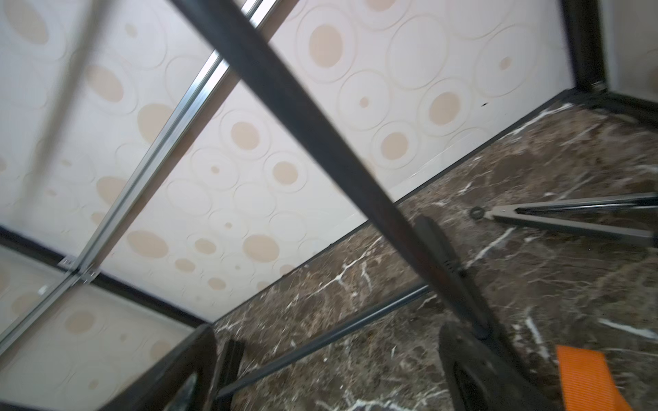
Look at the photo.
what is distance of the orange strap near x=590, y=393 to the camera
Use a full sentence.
The orange strap near x=590, y=393 lies at roughly 17 cm from the camera.
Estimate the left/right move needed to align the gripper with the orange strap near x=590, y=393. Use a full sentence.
The left/right gap between the gripper fingers and the orange strap near x=590, y=393 measures 19 cm to the right.
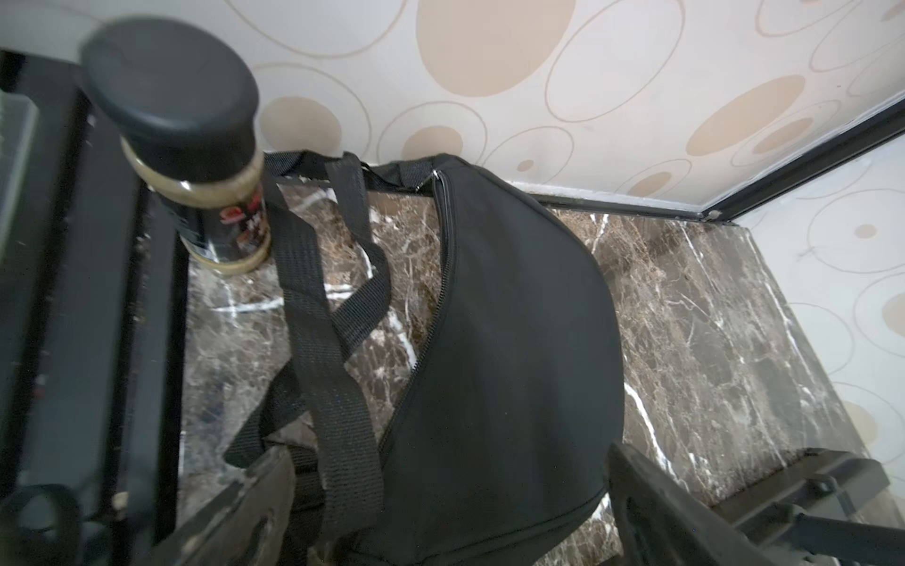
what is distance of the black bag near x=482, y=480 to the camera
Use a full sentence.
The black bag near x=482, y=480 lies at roughly 17 cm from the camera.
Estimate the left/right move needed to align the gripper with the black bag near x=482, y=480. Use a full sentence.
The left/right gap between the gripper fingers and the black bag near x=482, y=480 measures 2 cm to the right.
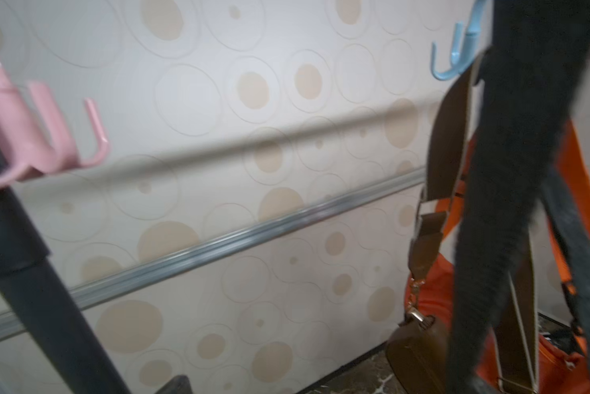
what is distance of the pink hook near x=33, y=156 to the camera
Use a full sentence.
The pink hook near x=33, y=156 lies at roughly 12 cm from the camera.
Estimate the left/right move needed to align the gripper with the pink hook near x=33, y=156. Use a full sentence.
The left/right gap between the gripper fingers and the pink hook near x=33, y=156 measures 13 cm to the left.
